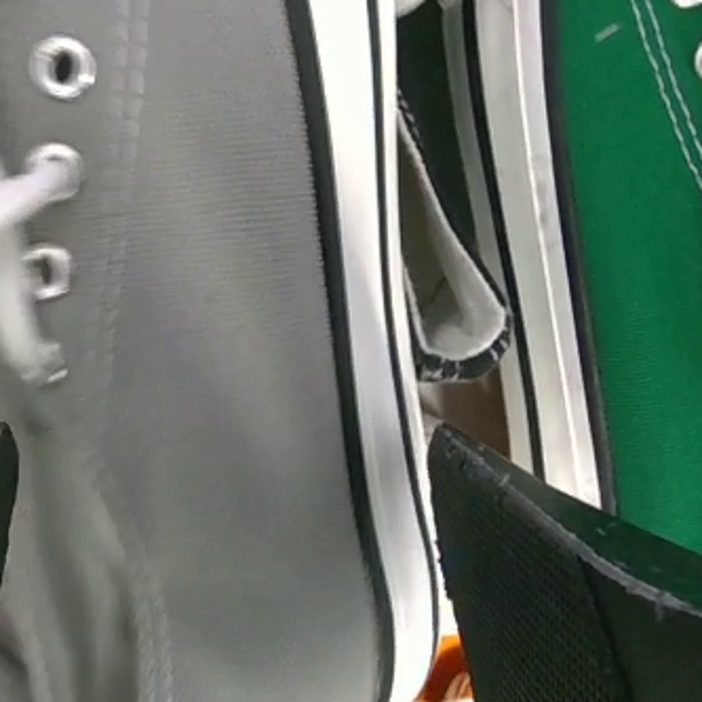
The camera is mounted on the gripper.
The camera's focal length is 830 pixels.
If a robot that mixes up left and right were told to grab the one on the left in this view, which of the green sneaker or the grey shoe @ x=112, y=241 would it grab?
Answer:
The green sneaker
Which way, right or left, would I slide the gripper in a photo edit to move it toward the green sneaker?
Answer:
Right
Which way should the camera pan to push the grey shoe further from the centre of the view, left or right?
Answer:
Right
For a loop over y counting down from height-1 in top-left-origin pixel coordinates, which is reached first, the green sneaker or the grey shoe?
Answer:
The grey shoe
